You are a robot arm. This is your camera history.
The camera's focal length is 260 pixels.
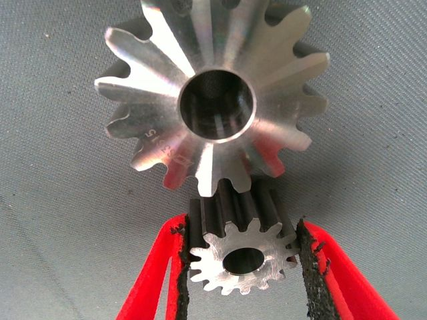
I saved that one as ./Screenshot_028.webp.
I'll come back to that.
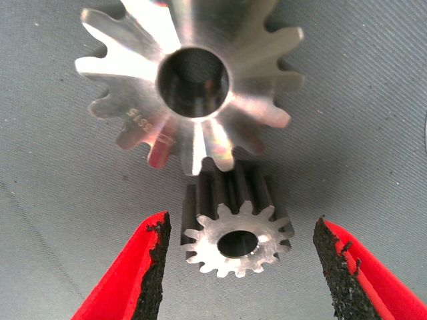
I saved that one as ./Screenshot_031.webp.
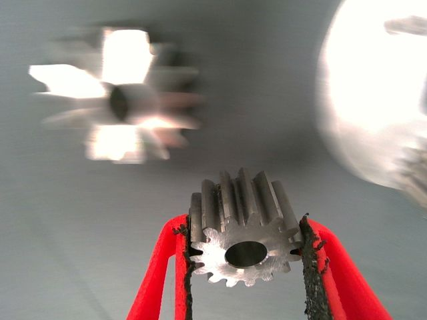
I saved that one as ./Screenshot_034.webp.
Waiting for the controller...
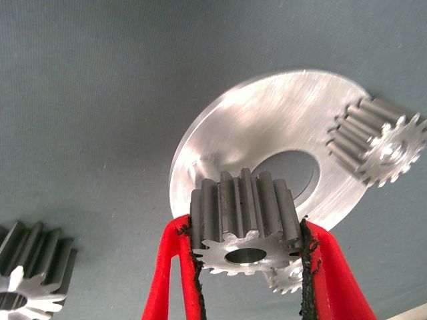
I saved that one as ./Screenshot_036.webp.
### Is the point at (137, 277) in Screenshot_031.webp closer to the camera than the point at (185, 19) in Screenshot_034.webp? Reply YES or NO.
YES

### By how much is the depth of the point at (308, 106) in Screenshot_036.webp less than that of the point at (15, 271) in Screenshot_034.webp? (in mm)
46mm

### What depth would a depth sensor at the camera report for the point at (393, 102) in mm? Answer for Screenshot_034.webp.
around 127mm

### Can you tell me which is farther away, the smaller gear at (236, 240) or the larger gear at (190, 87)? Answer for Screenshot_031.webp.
the smaller gear

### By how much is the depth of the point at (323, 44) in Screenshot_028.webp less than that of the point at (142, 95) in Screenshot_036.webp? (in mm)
38mm

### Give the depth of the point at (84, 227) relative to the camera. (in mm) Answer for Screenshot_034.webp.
around 164mm

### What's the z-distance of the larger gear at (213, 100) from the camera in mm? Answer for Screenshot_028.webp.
around 84mm

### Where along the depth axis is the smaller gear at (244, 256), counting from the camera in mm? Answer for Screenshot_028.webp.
around 97mm

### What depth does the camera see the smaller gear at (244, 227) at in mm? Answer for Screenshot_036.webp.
around 83mm

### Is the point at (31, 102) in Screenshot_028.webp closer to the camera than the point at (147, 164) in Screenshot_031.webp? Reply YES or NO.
YES

